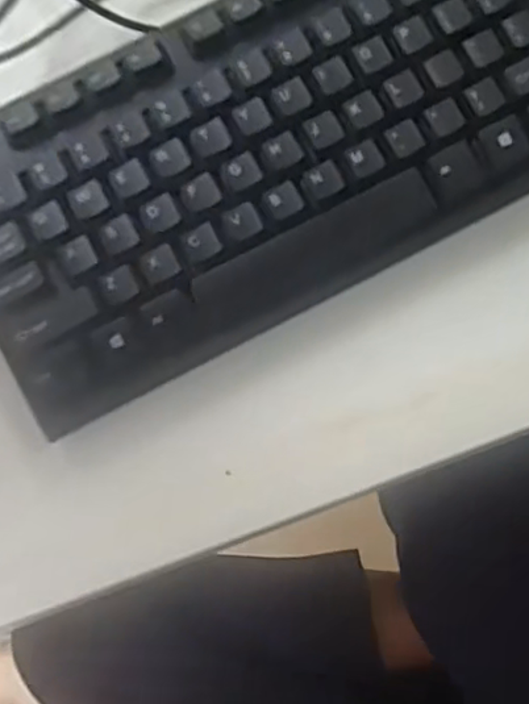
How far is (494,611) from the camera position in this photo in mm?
526

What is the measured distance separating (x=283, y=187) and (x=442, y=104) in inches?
2.98

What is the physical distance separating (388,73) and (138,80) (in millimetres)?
107

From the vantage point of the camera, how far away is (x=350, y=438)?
1.039 feet

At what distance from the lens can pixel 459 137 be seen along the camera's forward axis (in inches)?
12.70

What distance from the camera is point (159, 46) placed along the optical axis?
1.169 ft

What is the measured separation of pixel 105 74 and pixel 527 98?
0.586 ft

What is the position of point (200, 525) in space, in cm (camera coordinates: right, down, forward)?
(-2.7, 7.7, 32.0)

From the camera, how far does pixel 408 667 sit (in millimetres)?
550

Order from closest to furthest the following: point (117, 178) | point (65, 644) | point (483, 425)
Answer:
point (483, 425), point (117, 178), point (65, 644)

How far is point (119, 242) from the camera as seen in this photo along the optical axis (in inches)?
13.16

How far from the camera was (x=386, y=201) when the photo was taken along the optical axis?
32.3 cm

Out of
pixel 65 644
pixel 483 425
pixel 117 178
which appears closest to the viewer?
pixel 483 425

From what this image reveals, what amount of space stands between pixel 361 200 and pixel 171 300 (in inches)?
3.53

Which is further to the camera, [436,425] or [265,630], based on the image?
[265,630]

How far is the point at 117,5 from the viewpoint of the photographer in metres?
0.382

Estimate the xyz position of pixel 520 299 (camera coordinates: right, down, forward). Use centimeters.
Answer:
(11.3, -2.2, 31.9)

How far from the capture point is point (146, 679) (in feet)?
1.916

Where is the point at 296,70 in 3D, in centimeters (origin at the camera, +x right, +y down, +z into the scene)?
(1.7, -11.5, 34.1)

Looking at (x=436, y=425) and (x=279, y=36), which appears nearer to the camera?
(x=436, y=425)

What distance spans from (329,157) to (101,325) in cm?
11.8

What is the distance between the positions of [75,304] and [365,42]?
16.5 centimetres
